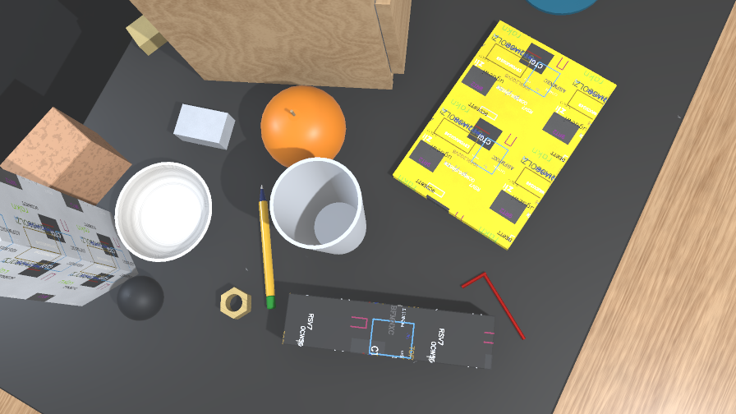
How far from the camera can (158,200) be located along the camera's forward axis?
2.224 feet

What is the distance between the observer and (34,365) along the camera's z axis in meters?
0.663

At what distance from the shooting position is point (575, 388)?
124.4 centimetres

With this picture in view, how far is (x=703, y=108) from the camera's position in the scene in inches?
52.01

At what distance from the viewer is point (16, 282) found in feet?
1.778

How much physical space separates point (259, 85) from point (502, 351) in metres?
0.356

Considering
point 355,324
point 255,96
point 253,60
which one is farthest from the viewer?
point 255,96

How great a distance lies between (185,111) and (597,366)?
0.922m

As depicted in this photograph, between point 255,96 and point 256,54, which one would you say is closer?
point 256,54

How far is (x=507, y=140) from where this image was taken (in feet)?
2.092

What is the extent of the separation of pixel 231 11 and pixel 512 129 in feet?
0.911

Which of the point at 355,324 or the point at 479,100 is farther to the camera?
the point at 479,100

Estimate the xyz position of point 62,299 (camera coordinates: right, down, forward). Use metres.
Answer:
(-0.284, 0.086, 0.625)

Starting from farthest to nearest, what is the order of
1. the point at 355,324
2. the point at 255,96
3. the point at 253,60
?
the point at 255,96 > the point at 253,60 > the point at 355,324

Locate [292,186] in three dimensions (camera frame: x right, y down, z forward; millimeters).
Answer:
(-64, -17, 576)

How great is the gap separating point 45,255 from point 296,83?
29.0cm

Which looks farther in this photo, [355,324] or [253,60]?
[253,60]

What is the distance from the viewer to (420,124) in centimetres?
66.2

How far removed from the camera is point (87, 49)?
1.121 metres

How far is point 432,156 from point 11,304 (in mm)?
448

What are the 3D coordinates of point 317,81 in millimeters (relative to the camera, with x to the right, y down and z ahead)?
(-51, -125, 674)

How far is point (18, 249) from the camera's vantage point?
0.492 meters

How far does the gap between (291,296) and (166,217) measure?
0.163 m
